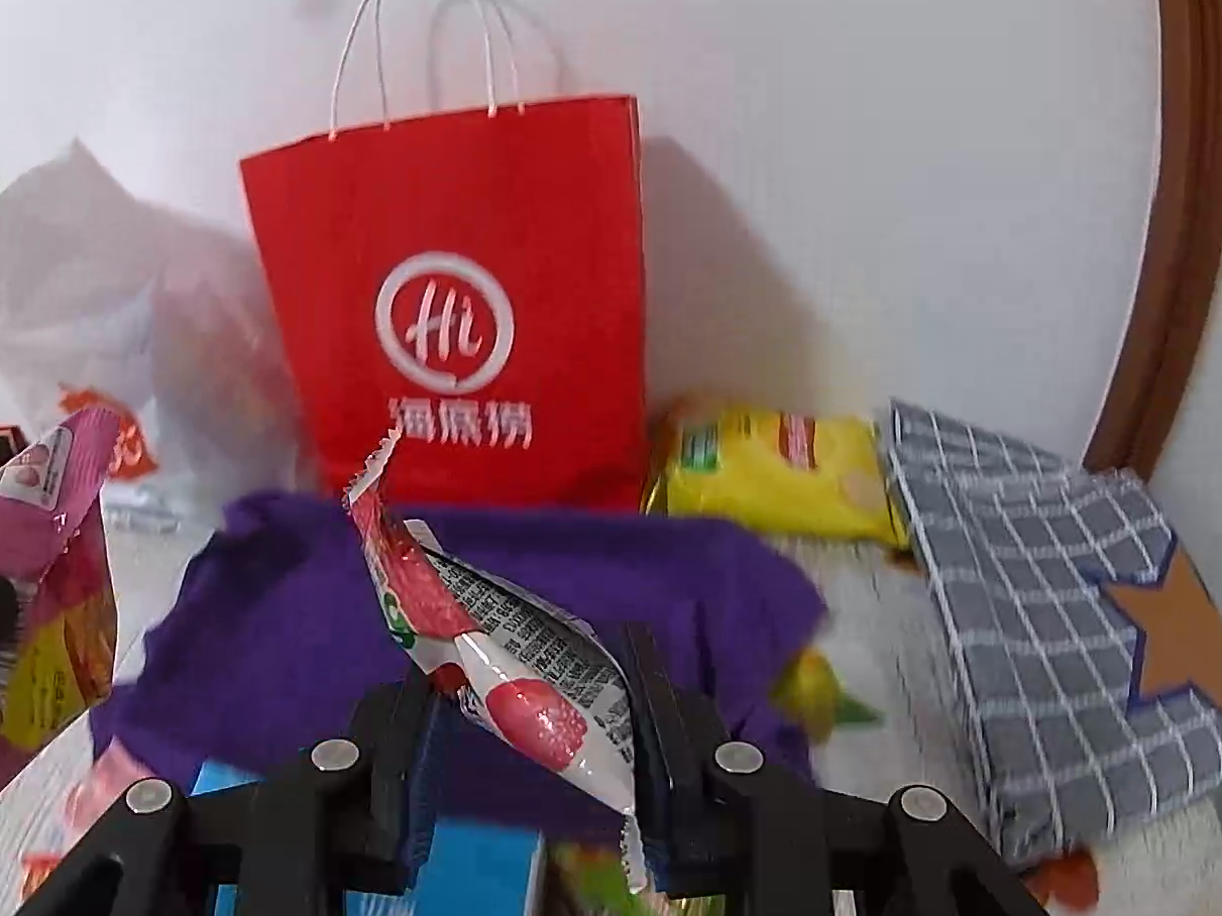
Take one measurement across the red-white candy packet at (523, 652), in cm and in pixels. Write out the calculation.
Real size ≈ 2.3 cm
Opposite edges: (463, 711), (566, 612)
Size in pixels = √((566 − 463)² + (711 − 612)²) = 143 px
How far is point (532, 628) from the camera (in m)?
0.095
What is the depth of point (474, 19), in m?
0.322
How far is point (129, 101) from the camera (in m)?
0.363
